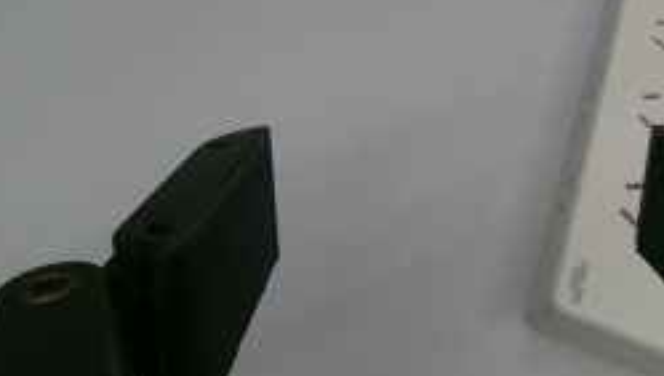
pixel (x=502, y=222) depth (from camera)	21.9 centimetres
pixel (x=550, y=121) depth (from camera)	23.9 centimetres
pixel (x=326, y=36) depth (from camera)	25.6 centimetres
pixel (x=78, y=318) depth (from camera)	7.0 centimetres
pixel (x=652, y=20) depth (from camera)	23.4 centimetres
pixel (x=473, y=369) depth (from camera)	19.5 centimetres
